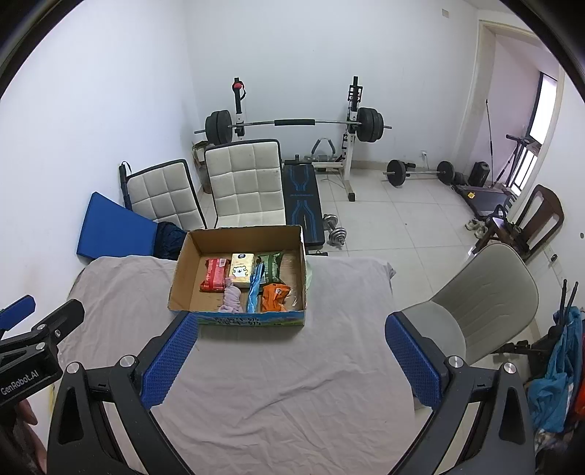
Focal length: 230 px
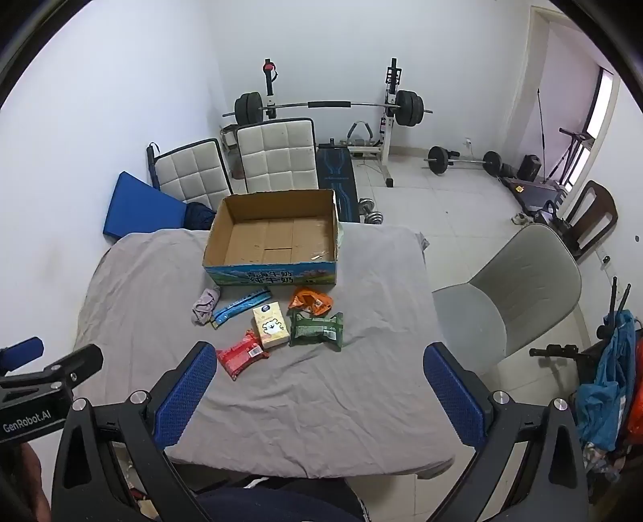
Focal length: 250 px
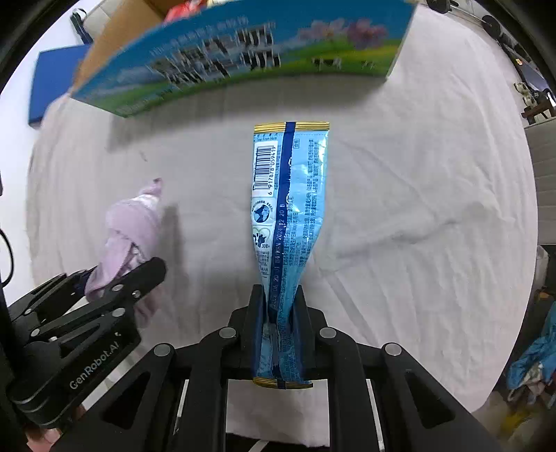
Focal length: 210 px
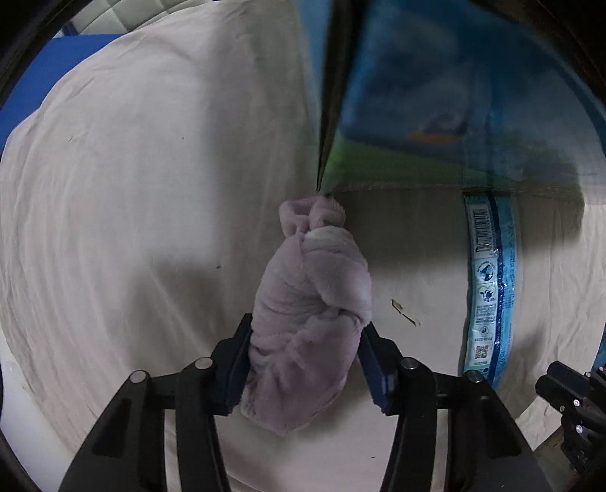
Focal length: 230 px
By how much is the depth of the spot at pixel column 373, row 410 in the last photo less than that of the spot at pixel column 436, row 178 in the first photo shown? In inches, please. 86.2 inches.
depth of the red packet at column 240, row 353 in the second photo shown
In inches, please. 19.9 inches.
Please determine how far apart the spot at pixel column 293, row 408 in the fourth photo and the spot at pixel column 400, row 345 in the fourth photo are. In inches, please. 2.5 inches.
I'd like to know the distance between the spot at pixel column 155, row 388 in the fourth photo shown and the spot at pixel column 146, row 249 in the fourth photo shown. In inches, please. 2.9 inches.
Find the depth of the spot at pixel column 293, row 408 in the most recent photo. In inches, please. 3.0 inches.
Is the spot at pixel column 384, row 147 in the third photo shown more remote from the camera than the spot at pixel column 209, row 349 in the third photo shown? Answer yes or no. Yes.
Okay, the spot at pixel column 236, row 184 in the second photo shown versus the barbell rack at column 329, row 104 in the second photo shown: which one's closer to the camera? The barbell rack at column 329, row 104 in the second photo shown.
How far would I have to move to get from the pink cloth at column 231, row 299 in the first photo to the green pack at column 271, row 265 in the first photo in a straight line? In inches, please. 5.4 inches.
